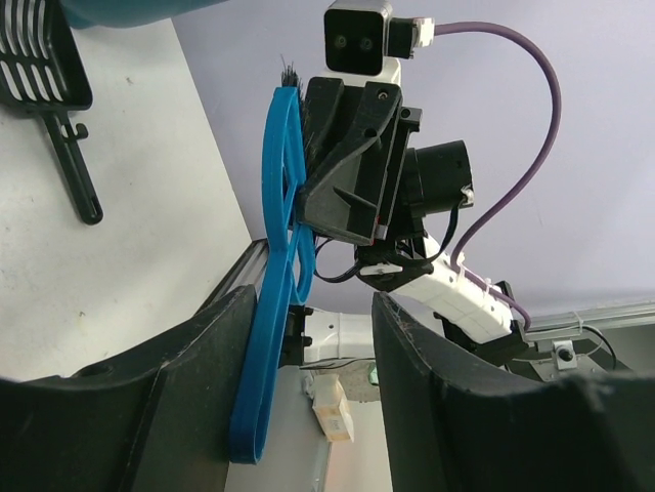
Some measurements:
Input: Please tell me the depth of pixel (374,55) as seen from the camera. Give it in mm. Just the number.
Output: 265
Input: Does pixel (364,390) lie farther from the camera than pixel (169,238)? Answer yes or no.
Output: yes
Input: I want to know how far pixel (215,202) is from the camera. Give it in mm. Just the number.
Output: 691
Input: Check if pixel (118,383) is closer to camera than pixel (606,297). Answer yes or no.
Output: yes
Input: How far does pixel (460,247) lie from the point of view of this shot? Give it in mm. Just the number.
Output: 456
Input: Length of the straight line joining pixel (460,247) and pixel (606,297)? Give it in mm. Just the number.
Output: 566
